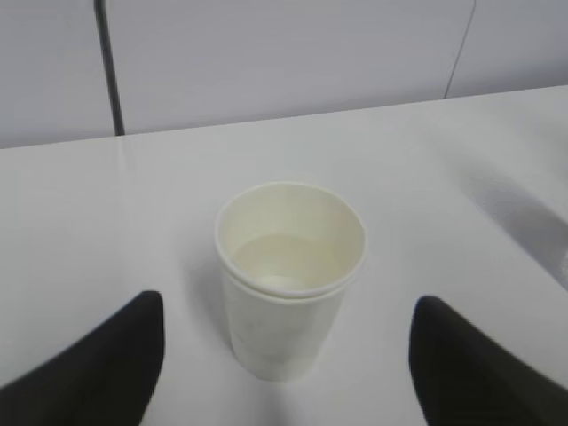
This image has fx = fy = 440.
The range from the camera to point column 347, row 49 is 45.0 cm.
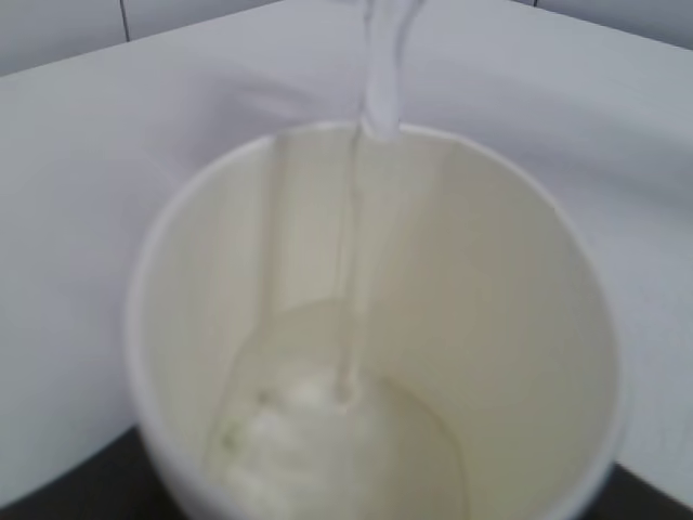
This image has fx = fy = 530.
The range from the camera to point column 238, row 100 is 34.1 cm.
